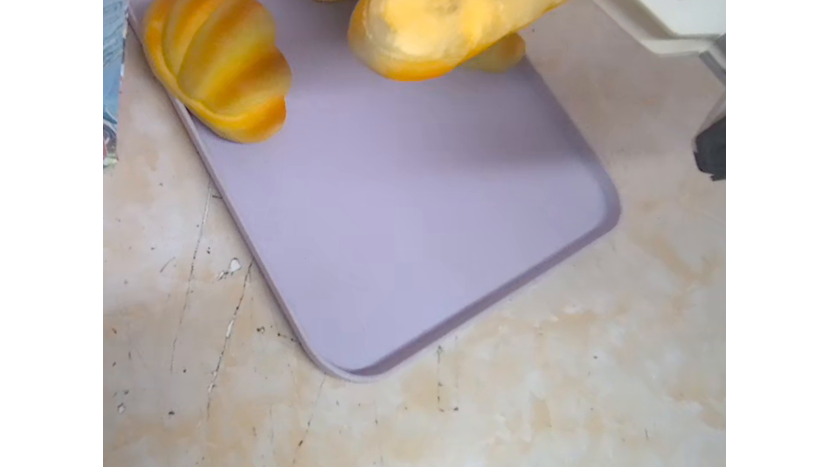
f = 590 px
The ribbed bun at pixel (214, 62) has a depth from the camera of 289 mm.
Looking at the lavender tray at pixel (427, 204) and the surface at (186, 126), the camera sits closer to the surface at (186, 126).
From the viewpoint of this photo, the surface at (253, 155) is 329 mm away.
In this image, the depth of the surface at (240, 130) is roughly 309 mm.
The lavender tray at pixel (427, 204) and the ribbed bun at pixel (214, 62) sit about 153 mm from each other.
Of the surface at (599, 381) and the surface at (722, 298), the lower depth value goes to the surface at (599, 381).
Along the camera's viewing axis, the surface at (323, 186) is 344 mm out.
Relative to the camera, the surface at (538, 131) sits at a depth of 452 mm.
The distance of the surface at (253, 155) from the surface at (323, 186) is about 44 mm.
